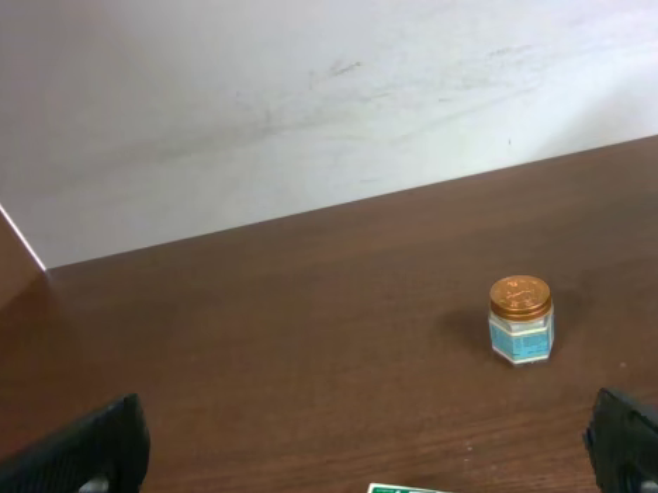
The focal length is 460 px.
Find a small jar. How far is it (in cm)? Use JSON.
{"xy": [522, 327], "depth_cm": 29.9}
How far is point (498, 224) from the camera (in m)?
0.492
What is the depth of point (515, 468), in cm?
25.7
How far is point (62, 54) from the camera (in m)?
0.538
